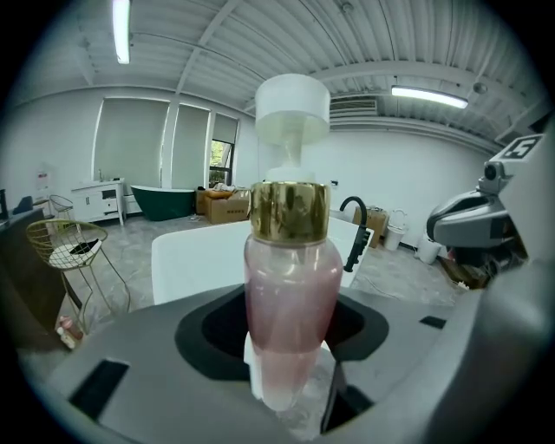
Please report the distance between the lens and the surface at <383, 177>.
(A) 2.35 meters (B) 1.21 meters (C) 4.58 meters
A
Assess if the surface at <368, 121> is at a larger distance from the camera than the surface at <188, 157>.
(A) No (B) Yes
A
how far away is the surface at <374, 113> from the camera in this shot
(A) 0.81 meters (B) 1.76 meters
B
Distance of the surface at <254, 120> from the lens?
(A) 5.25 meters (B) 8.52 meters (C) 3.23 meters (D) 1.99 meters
C
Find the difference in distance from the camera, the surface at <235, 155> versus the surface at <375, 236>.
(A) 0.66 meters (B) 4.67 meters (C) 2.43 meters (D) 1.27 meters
D
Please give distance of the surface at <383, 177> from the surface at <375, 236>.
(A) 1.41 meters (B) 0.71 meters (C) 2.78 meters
A
